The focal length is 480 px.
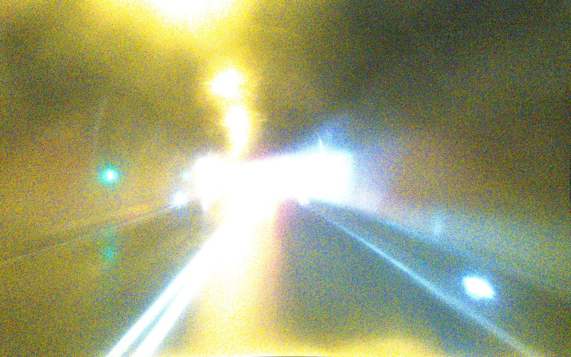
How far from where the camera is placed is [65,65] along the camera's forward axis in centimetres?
1382

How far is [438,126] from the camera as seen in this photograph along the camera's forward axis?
11498mm

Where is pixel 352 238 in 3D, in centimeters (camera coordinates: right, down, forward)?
(161, 156, 1250)

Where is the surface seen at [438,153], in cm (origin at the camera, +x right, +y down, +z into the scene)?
(358, -51, 1156)

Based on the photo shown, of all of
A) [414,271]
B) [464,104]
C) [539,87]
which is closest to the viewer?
[539,87]

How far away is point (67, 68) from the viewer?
13963mm

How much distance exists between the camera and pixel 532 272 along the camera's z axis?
22.9 feet

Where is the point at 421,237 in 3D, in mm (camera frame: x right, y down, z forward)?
(3157, 1414, 11574)

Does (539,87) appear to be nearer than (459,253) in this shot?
Yes

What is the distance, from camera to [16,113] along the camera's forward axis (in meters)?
11.9

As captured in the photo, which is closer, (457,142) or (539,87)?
(539,87)

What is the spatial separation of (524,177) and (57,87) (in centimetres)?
1249

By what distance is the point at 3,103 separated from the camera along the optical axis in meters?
11.3

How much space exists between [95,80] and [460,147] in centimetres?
1165

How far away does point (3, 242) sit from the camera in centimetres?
1114

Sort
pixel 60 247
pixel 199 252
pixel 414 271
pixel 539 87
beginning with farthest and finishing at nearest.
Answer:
pixel 60 247 → pixel 199 252 → pixel 414 271 → pixel 539 87

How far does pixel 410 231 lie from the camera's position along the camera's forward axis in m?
12.8

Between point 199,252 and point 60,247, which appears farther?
point 60,247

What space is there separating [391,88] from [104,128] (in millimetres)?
10959

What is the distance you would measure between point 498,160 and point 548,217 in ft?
6.04

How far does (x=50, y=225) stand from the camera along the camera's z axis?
43.8ft

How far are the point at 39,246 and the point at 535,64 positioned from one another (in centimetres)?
971

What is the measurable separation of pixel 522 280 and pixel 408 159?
7.30 m
